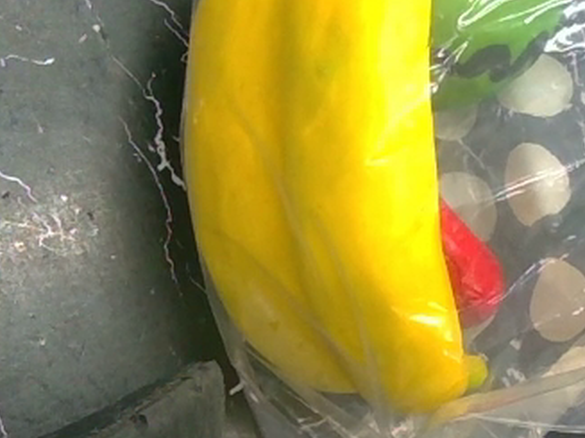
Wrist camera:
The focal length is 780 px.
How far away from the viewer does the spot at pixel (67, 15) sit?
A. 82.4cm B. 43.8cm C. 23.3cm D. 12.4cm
C
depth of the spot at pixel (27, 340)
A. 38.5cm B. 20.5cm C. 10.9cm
B
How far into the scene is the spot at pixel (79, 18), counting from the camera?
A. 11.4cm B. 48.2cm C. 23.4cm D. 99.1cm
C
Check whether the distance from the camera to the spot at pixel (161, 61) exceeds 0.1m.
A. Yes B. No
A
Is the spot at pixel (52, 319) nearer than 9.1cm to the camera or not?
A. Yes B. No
B
